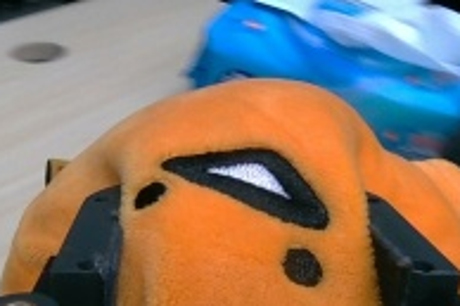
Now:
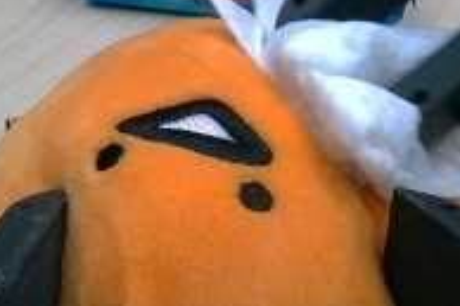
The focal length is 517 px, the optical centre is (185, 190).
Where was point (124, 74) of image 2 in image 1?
moved
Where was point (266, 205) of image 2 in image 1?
moved
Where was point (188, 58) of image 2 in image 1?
moved
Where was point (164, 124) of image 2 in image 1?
moved
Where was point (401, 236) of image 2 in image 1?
on the gripper
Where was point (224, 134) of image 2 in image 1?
moved
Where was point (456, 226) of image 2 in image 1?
on the gripper
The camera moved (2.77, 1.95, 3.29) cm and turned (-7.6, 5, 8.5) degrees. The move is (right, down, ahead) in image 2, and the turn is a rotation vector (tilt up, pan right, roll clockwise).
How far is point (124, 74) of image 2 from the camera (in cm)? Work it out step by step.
Match in image 1: it moved, so can't triangulate
Depth ≈ 10.0 cm
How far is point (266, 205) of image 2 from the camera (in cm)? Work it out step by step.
Match in image 1: it moved, so can't triangulate
Depth ≈ 8.3 cm
